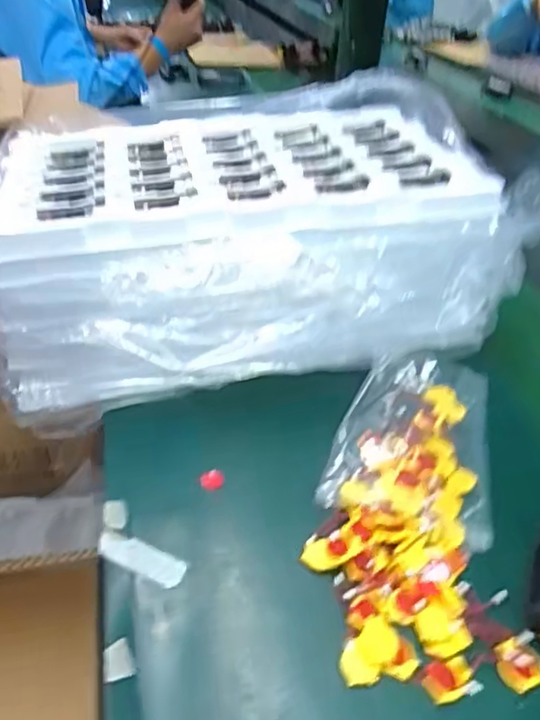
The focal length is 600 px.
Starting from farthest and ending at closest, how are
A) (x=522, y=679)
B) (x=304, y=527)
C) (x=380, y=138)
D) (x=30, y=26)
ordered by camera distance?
(x=30, y=26) → (x=380, y=138) → (x=304, y=527) → (x=522, y=679)

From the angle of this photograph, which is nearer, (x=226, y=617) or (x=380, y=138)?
(x=226, y=617)

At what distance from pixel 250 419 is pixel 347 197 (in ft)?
0.659

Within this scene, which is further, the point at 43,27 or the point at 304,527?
the point at 43,27

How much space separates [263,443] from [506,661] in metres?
0.212

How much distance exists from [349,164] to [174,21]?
33.47 inches

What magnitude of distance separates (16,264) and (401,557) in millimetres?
338

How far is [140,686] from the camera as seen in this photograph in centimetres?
34.9

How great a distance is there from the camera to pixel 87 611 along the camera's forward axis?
1.613ft

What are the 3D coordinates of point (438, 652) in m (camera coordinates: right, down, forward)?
(0.096, 0.165, 0.364)

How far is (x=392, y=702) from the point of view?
1.137 feet

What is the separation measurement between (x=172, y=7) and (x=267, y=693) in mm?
1254

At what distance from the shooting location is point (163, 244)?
0.456m

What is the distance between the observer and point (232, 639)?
370 mm

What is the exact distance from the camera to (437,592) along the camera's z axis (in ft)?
1.264

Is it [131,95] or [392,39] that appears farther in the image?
[392,39]

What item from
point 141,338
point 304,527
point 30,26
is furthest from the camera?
point 30,26

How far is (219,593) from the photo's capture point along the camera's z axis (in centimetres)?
39.2

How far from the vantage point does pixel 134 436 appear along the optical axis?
0.499 metres

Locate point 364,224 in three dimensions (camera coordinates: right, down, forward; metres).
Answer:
(0.075, -0.109, 0.474)

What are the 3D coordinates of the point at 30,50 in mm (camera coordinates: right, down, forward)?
(-503, -649, 1188)

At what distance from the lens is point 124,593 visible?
389 mm

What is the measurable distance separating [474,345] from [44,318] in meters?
0.392
